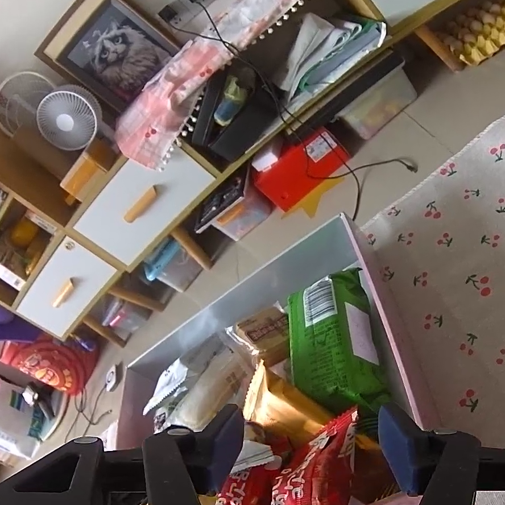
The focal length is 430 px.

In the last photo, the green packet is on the right.
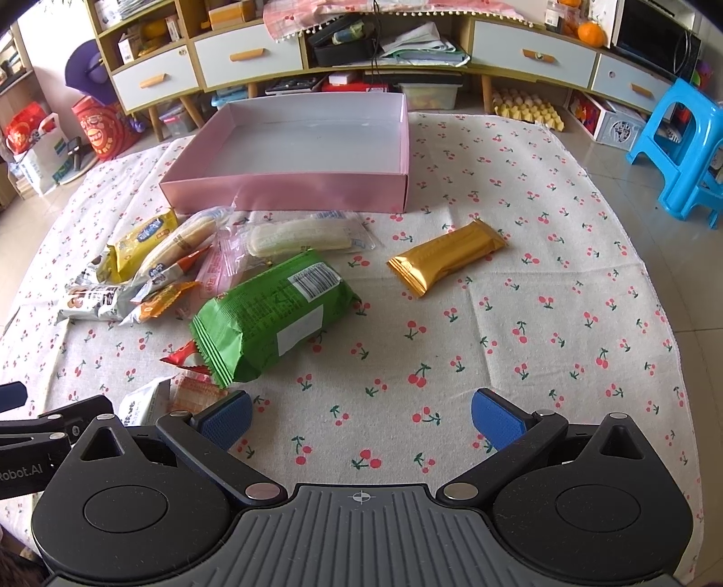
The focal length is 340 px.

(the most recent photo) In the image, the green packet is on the left.
